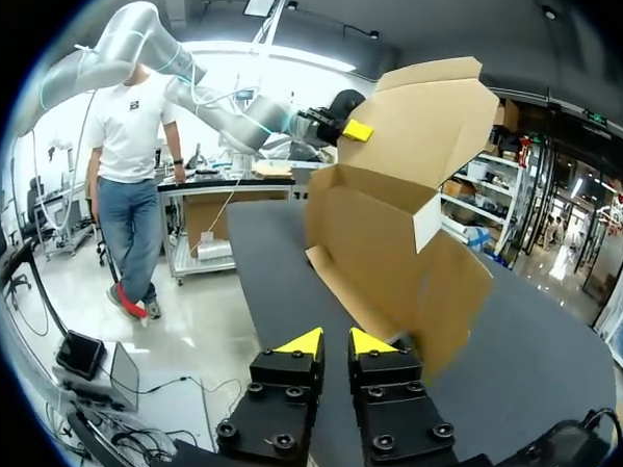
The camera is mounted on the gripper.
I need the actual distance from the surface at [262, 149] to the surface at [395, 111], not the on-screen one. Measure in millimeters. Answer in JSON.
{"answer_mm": 3061}

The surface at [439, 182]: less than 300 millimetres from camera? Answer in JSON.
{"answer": true}

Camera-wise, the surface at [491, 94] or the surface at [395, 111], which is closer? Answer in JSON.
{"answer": "surface at [491, 94]"}

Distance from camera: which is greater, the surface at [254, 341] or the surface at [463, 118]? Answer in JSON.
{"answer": "surface at [254, 341]"}

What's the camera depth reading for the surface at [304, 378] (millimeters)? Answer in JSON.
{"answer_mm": 67}

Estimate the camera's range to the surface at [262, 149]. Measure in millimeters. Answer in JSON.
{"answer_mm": 2973}

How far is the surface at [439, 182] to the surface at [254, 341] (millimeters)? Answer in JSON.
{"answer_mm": 1178}

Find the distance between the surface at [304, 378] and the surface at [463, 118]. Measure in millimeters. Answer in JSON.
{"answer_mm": 218}

